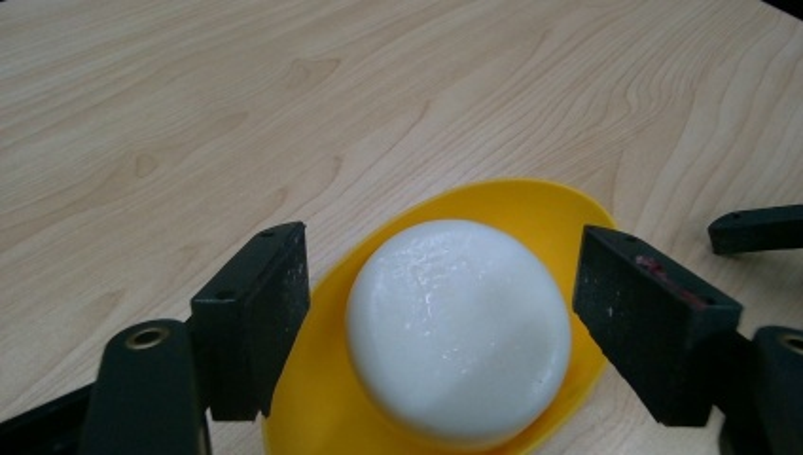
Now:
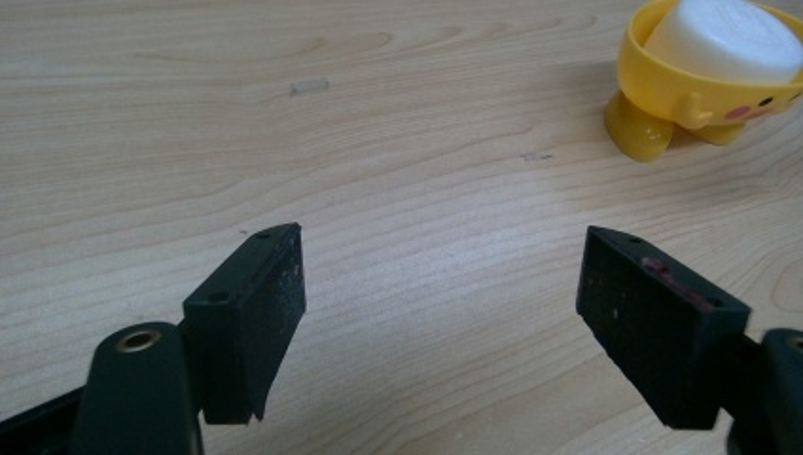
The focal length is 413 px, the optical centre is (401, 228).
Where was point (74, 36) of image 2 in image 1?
out of view
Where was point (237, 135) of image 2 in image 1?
out of view
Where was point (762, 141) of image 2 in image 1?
hidden
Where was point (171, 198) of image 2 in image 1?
out of view
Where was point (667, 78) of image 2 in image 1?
out of view
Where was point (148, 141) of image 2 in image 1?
out of view
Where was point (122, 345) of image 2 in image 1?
on the gripper
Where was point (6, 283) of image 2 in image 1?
out of view
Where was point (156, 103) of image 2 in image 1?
out of view
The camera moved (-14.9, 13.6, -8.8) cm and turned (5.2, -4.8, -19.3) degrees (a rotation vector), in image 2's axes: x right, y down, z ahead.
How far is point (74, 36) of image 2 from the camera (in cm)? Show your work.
In image 1: out of view, so can't triangulate
Depth ~ 21.0 cm
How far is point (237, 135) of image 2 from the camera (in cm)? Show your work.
In image 1: out of view, so can't triangulate
Depth ~ 19.3 cm
